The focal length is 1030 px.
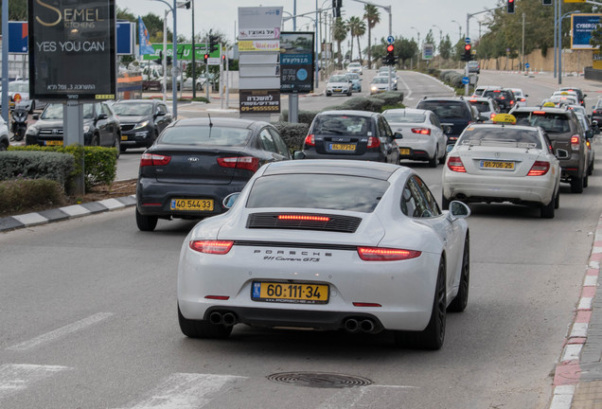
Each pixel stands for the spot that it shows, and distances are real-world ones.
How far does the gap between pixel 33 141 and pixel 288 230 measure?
2271 centimetres

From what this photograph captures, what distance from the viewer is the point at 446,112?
32875mm

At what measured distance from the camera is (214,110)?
2559 inches

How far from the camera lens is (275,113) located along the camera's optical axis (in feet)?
113

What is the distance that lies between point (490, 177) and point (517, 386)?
35.2 feet

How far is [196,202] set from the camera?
46.0ft

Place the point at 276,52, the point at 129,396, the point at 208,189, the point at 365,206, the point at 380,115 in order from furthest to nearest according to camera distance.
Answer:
the point at 276,52 > the point at 380,115 > the point at 208,189 > the point at 365,206 > the point at 129,396

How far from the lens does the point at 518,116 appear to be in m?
23.4

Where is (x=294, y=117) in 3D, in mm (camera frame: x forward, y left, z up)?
(34719, 208, 2926)

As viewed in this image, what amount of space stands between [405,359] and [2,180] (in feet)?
35.6

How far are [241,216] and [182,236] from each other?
277 inches

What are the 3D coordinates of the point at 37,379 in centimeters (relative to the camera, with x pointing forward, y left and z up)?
(667, 171, -113)

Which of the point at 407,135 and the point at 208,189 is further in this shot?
the point at 407,135

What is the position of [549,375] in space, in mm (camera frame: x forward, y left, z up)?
(7070, -1710, -1176)

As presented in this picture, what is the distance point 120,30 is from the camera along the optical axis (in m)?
61.0

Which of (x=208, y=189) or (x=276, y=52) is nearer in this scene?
(x=208, y=189)

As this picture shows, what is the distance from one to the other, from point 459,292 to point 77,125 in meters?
11.2

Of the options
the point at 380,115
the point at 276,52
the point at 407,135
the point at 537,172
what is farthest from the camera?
the point at 276,52

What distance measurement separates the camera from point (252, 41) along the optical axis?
3334cm

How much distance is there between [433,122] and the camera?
29.1 meters

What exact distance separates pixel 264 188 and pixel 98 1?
37.8ft

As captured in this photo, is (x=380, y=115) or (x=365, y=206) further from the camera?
(x=380, y=115)

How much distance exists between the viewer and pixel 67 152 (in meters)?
17.7
